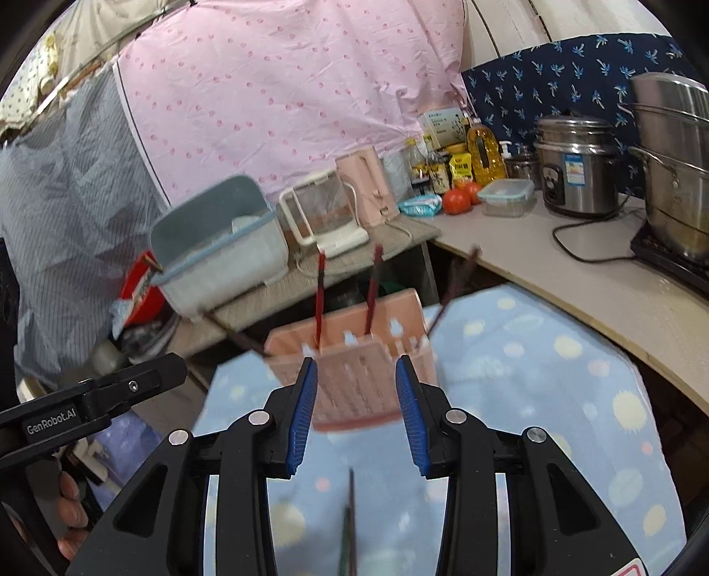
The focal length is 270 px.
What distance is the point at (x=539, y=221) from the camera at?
It's about 57.9cm away.
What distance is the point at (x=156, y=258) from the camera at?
It's about 67.0cm away.
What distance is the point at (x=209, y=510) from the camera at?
It's about 26.5cm away.
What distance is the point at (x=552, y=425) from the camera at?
It's about 23.5cm away.
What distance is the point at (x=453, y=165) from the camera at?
It's about 87.7cm away.
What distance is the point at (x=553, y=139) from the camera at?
It's about 45.5cm away.
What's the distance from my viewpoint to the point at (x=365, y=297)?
84.3cm, roughly.
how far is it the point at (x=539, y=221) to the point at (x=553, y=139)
Somewhere around 22.5cm.
